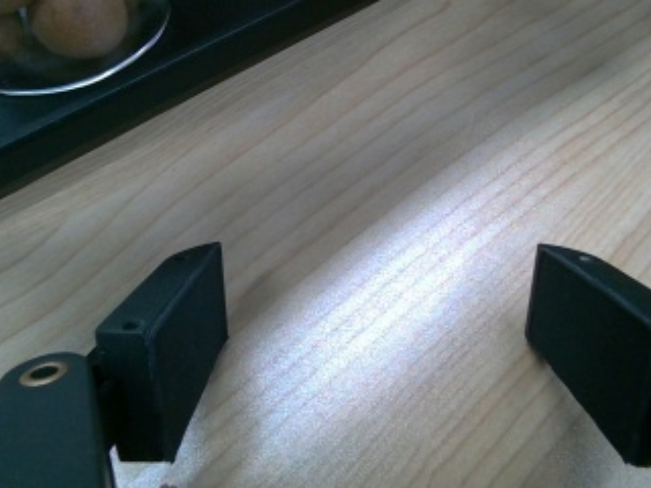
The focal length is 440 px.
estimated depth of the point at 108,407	7.0 centimeters
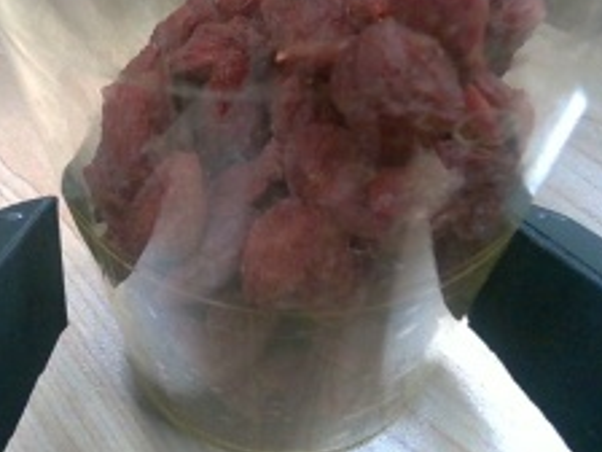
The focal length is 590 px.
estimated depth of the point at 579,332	8.9 centimeters
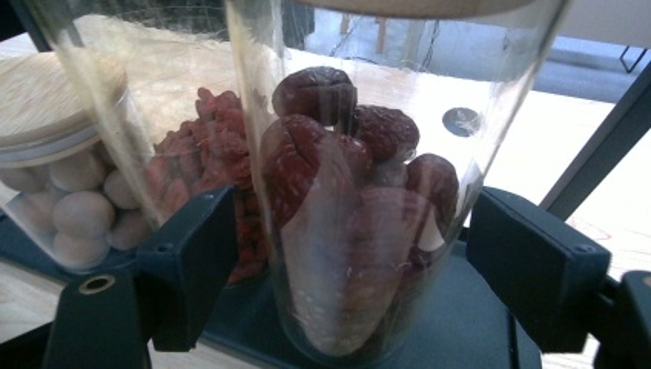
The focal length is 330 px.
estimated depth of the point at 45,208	12.9 centimeters
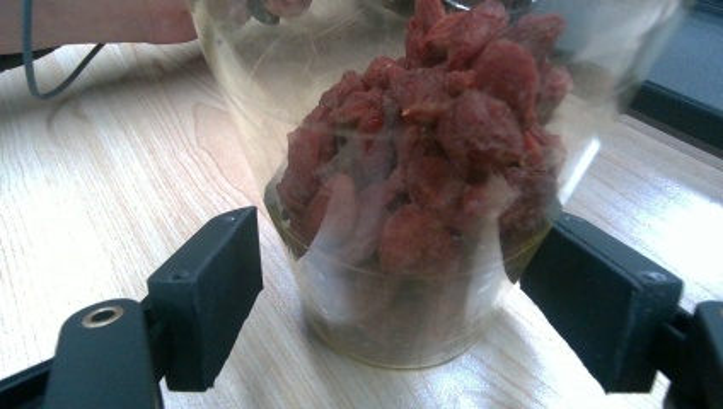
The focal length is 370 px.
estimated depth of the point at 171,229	18.6 centimeters
